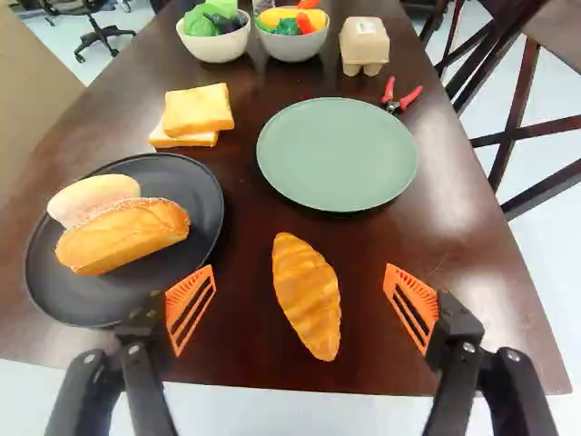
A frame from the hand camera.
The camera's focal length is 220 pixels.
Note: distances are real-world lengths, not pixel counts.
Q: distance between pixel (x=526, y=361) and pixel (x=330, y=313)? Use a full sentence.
Taking depth into account, pixel (x=526, y=361) and pixel (x=330, y=313) are 6 inches apart.
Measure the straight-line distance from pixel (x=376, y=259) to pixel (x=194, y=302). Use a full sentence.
Between pixel (x=376, y=259) and pixel (x=194, y=302), the distance is 8 inches.
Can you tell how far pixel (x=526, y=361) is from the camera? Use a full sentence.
The camera's distance to pixel (x=526, y=361) comes out to 4 inches.
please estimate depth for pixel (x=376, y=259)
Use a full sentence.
Pixel (x=376, y=259) sits 11 inches from the camera.
